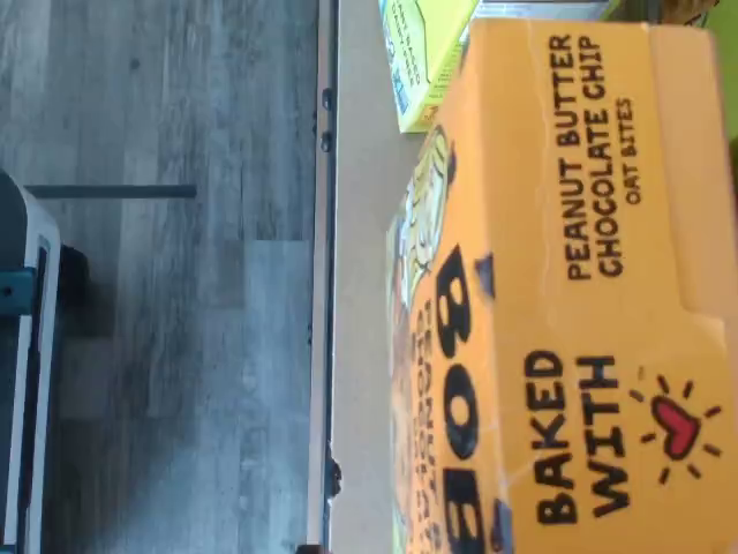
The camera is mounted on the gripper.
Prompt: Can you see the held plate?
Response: No

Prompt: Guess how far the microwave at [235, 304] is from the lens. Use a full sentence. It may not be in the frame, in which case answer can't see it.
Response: can't see it

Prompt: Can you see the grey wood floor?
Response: Yes

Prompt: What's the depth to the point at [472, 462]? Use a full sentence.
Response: The scene depth at the point at [472, 462] is 13 cm.

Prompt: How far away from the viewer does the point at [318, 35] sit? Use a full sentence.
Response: From the look of it, the point at [318, 35] is 104 cm from the camera.

